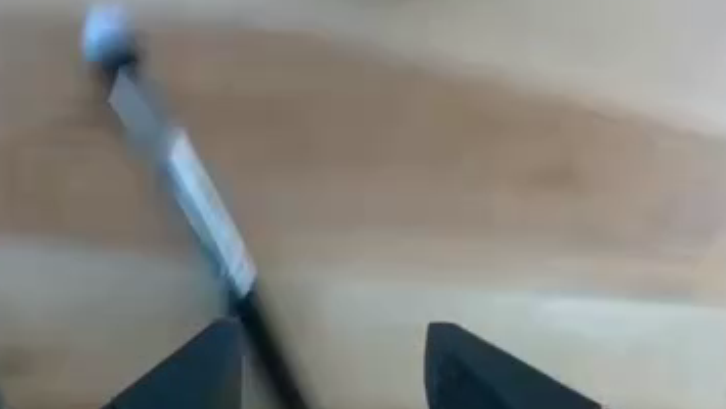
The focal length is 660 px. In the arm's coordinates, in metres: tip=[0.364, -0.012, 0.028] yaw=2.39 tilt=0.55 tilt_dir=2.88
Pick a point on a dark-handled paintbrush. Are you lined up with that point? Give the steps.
Dark-handled paintbrush: pixel (205, 234)
Spot straight below the gripper: (279, 331)
Gap right in the image ≈ -0.014 m
Gap up in the image ≈ 0.019 m
Image right, in the arm's axes = (cos(yaw), sin(yaw)) = (cos(2.39), sin(2.39)) = (-0.731, 0.683)
Image up, in the arm's axes = (-sin(yaw), cos(yaw)) = (-0.683, -0.731)
Move = gap right × image right + gap up × image up = -0.014 × (-0.731, 0.683) + 0.019 × (-0.683, -0.731) = (-0.003, -0.023) m
Goal = tip + move = (0.364, -0.012) + (-0.003, -0.023) = (0.361, -0.035) m
Distance to move = √((-0.003)² + (-0.023)²) = 0.023 m
Lined up (within 0.02 m)? 0.023 ≥ 0.02, so no
